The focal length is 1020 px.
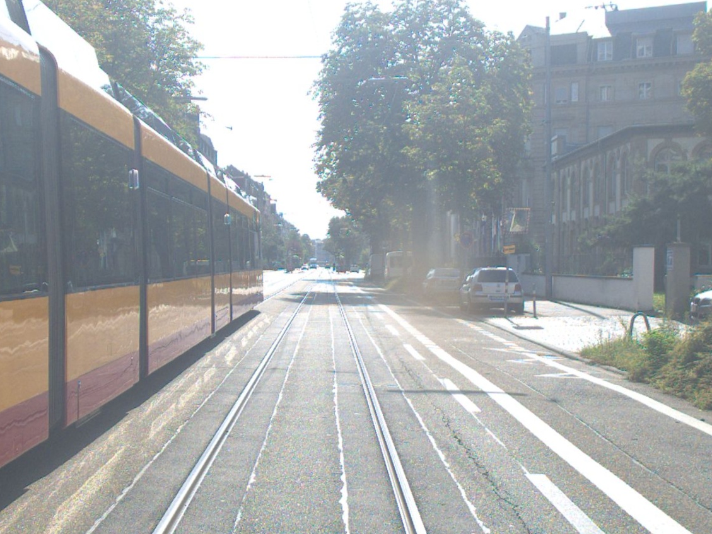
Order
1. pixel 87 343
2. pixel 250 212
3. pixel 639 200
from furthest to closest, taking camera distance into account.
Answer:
pixel 639 200
pixel 250 212
pixel 87 343

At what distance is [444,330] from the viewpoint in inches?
952

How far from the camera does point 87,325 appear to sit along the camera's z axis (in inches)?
315

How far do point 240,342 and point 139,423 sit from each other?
951 cm

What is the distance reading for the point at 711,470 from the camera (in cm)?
795

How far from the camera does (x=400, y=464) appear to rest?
7938 millimetres

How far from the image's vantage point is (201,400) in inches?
431

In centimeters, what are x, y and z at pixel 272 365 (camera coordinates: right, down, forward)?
(-120, 136, 1460)

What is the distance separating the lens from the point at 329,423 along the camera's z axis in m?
9.55

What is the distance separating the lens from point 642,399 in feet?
39.8

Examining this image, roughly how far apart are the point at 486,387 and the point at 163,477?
247 inches

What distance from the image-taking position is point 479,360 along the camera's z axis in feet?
55.0

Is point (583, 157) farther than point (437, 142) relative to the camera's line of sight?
Yes

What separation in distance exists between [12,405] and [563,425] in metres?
5.72

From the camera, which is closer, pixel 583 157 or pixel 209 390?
pixel 209 390

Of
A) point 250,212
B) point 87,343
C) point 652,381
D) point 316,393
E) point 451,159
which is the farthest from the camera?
point 451,159

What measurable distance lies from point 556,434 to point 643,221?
37937 millimetres

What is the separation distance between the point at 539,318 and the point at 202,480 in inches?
887

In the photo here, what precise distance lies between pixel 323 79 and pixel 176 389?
45996 millimetres

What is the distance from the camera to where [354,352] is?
17.2m

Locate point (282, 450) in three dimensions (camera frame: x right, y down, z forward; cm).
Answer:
(-60, 141, 822)

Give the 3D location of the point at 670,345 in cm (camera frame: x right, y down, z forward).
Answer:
(458, 109, 1505)

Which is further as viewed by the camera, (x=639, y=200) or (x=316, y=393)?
(x=639, y=200)
